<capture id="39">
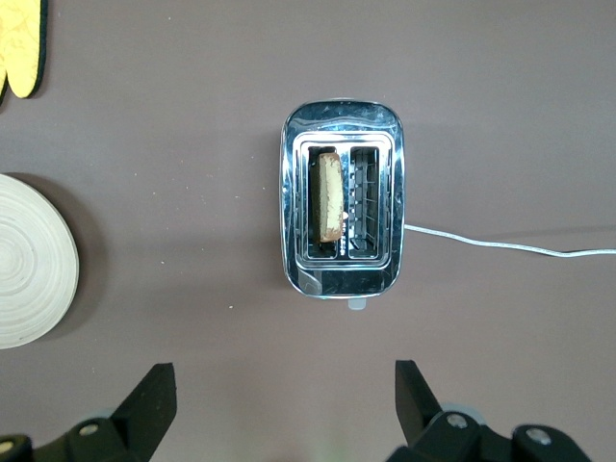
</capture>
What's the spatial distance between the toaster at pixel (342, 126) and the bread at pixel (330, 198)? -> Straight-line distance, the toaster at pixel (342, 126) to the bread at pixel (330, 198): 3.7 in.
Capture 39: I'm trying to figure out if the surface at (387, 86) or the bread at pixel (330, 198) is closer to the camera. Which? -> Depth-wise, of the surface at (387, 86) and the bread at pixel (330, 198), the nearer is the bread at pixel (330, 198).
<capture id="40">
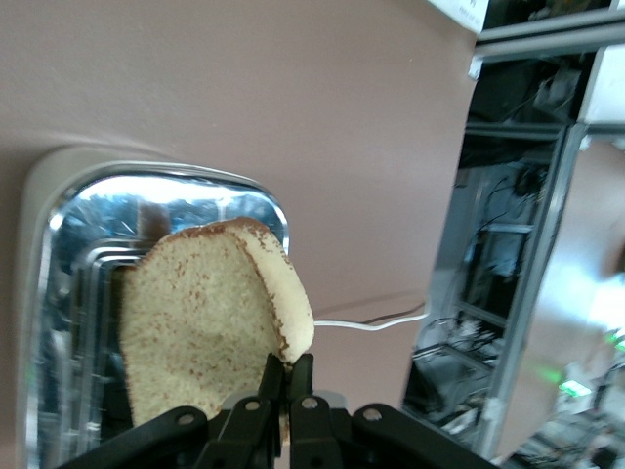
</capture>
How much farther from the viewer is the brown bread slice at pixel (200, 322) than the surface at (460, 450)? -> From the camera, the brown bread slice at pixel (200, 322) is more distant than the surface at (460, 450) by 3.7 in.
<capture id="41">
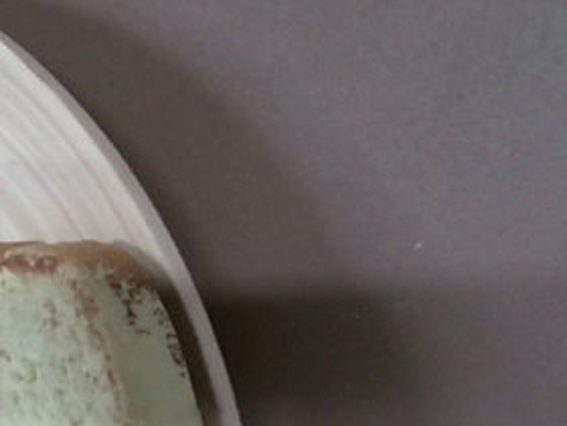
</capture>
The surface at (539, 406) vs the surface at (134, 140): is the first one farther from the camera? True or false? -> False
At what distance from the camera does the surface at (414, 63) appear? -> From where the picture was taken, the surface at (414, 63) is about 7.4 in away.
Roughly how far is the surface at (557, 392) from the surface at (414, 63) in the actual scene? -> A straight line from the surface at (557, 392) to the surface at (414, 63) would be 3.2 in long.
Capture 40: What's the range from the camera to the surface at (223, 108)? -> Seen from the camera, the surface at (223, 108) lies at a depth of 15.7 in.
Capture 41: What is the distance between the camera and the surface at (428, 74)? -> Seen from the camera, the surface at (428, 74) lies at a depth of 7.4 in.
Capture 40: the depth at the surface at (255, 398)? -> Measured from the camera, the surface at (255, 398) is 4.7 in away.
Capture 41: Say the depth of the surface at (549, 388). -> The depth of the surface at (549, 388) is 7.0 in.
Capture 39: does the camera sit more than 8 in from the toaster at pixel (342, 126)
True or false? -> True
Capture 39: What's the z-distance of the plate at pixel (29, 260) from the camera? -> Relative to the camera, the plate at pixel (29, 260) sits at a depth of 25.0 in.
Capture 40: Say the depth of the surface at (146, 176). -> The estimated depth of the surface at (146, 176) from the camera is 8.1 in.
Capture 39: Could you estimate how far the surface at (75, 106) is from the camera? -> The surface at (75, 106) has a depth from the camera of 24.2 in.
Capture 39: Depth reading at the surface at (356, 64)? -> The surface at (356, 64) lies at roughly 23.8 in from the camera.
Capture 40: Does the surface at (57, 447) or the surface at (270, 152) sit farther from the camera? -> Of the pair the surface at (57, 447) and the surface at (270, 152), the one farther out is the surface at (270, 152).
